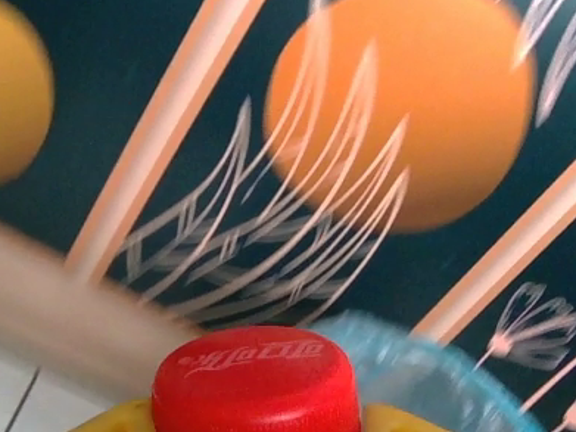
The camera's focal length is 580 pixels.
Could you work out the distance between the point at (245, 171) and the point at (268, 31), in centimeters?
Approx. 12.8 centimeters
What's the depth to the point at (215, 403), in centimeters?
Approx. 7.6 centimeters
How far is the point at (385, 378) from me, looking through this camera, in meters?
Approx. 0.504 meters
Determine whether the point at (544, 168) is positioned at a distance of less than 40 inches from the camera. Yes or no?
Yes
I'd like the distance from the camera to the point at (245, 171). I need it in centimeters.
Approx. 54.3 centimeters
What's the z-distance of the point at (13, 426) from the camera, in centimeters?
Approx. 53.6 centimeters
